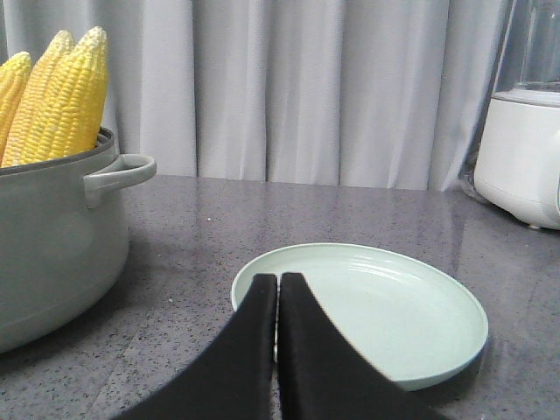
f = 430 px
depth of the spot at 28,121 relative to the spot at 93,230, how much more
Round it.
Answer: From the viewpoint, the spot at 28,121 is farther than the spot at 93,230 by approximately 0.06 m.
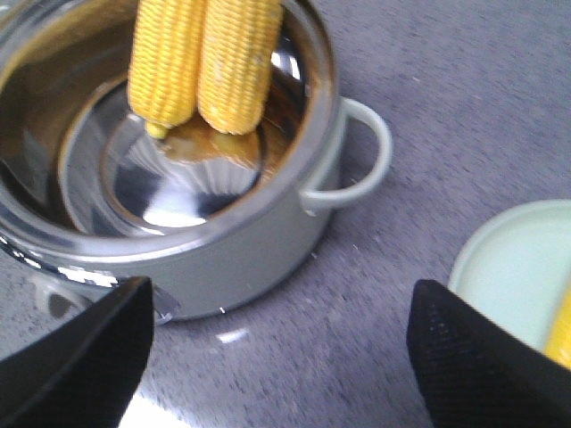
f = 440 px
depth of the spot at 493,20 relative to the spot at 541,328, how much more
Round it.
Answer: From the viewpoint, the spot at 493,20 is farther than the spot at 541,328 by approximately 0.15 m.
